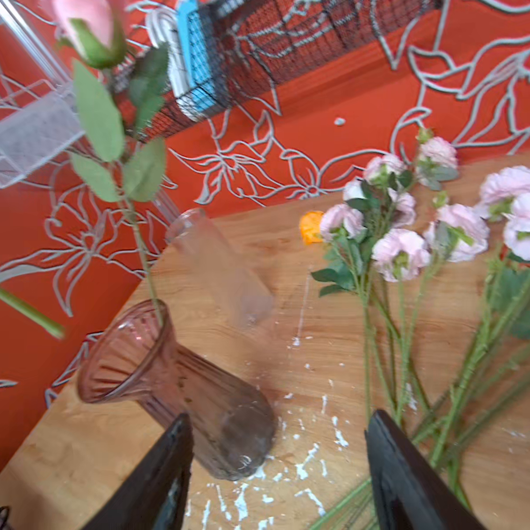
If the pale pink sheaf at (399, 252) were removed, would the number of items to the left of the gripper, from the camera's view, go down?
No.
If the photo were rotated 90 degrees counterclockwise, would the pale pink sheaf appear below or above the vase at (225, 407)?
Above.
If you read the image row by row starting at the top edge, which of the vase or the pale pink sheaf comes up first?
The pale pink sheaf.
